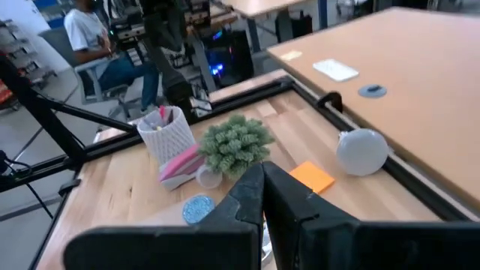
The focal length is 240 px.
> Along the direction of approach, how far does the bulb lie ahead of the tips in centimeters? Round it.
around 31 cm
> Quick one: lateral offset from the jaws to the orange note in centimeters? Round it.
13 cm right
> How much left-right adjustment before the fingers are lined up with the bulb in centimeters? Round it.
21 cm right
> Distance from the jaw tips to the orange note along the approach axis in centimeters? Round it.
around 35 cm
